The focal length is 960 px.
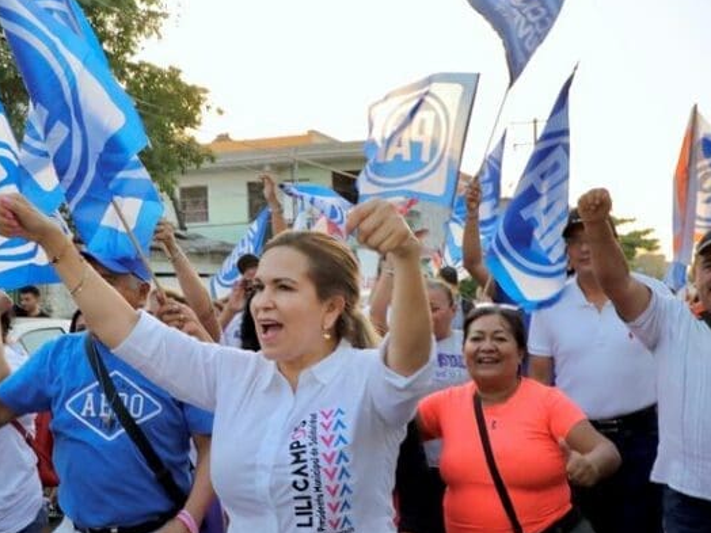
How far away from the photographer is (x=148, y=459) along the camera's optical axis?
333cm

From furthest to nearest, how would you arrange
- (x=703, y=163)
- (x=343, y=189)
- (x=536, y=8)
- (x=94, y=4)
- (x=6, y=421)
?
(x=343, y=189), (x=94, y=4), (x=703, y=163), (x=536, y=8), (x=6, y=421)

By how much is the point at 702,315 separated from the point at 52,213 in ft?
10.6

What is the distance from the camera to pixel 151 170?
19589mm

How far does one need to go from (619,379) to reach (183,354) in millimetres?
2844

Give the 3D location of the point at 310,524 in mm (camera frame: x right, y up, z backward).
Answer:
(-121, -681, -2512)

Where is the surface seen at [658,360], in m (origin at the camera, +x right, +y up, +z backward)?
(1.30, -0.40, -4.20)

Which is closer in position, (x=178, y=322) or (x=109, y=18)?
(x=178, y=322)

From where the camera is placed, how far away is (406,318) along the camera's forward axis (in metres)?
2.42

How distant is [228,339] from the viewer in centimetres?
649

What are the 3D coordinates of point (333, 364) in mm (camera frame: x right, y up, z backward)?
(-64, -274, -2679)

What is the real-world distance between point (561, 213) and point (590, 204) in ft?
6.97

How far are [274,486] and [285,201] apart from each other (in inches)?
334

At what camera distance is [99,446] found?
3.31 meters

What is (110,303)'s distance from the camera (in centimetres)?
274

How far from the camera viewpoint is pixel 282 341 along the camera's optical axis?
2.63 m

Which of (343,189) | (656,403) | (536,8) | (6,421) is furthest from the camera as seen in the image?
(343,189)

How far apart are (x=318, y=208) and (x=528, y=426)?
5943 mm

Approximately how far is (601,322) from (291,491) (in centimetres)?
299

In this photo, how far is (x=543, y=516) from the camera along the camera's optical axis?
3.54m

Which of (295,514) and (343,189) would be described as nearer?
(295,514)

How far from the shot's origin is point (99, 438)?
10.9ft

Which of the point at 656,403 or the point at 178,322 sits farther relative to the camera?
the point at 656,403
